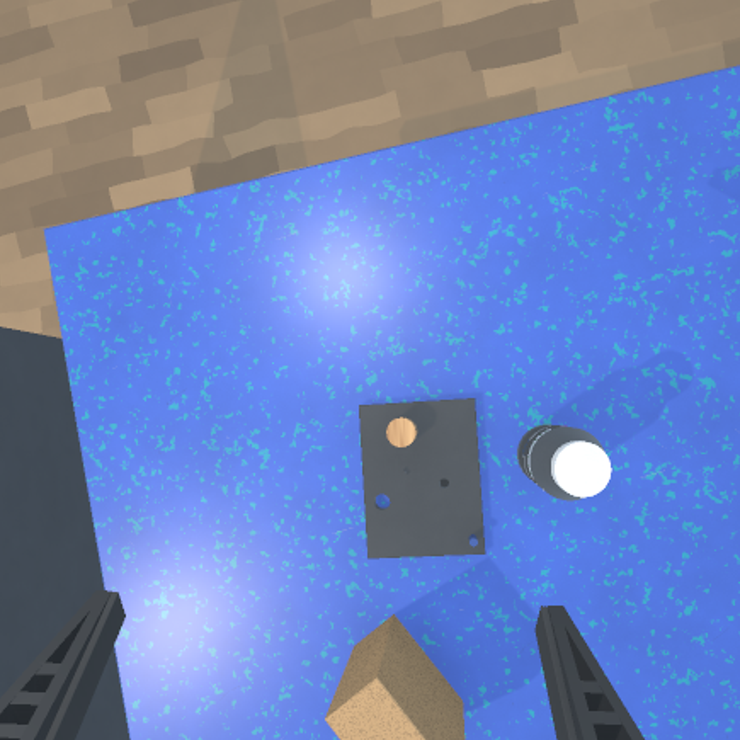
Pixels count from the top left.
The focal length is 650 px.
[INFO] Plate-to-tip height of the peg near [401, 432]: 2.4 cm
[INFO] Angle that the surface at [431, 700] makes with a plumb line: 0 degrees
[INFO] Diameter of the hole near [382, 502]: 1.2 cm
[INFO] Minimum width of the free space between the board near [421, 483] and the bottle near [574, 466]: 2.8 cm
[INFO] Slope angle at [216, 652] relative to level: 0 degrees
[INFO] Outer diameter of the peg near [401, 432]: 2.0 cm
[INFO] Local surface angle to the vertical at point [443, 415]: 90 degrees
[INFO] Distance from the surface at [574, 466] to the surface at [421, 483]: 14.6 cm
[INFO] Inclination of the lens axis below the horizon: 82 degrees
